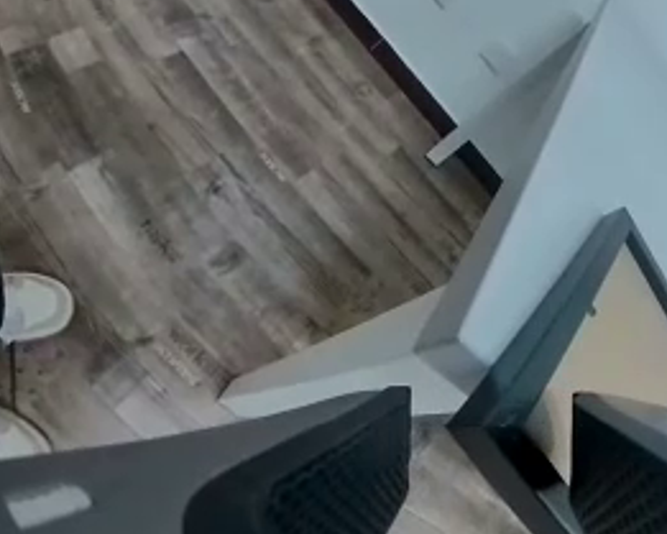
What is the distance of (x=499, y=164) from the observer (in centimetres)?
113.7

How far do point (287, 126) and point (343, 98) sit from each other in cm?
22.6

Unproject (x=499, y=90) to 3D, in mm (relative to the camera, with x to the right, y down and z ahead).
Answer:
(459, -526, 985)

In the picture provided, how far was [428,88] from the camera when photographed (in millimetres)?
1146

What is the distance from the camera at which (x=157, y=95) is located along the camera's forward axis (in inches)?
37.43

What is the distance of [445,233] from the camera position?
44.84 inches

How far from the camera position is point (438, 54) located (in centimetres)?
105.1

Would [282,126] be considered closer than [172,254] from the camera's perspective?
No

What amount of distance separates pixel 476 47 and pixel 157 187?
90.7cm

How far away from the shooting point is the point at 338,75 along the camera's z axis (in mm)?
1179

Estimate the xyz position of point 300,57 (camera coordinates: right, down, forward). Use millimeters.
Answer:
(-138, -636, 1147)

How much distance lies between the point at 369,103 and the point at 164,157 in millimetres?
630

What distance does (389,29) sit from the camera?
1.111m

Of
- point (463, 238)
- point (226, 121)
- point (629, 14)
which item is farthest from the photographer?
point (463, 238)

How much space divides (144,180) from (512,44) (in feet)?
3.232

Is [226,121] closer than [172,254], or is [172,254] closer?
[172,254]

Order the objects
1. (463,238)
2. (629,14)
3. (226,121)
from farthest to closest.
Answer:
(463,238) > (226,121) > (629,14)

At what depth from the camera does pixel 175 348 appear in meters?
0.802

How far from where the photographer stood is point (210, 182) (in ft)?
3.084

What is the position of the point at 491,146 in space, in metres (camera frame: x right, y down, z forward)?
(0.486, -0.386, 1.116)

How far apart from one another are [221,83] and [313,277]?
577mm

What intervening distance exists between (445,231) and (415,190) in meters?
0.158

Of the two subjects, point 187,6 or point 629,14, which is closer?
point 629,14
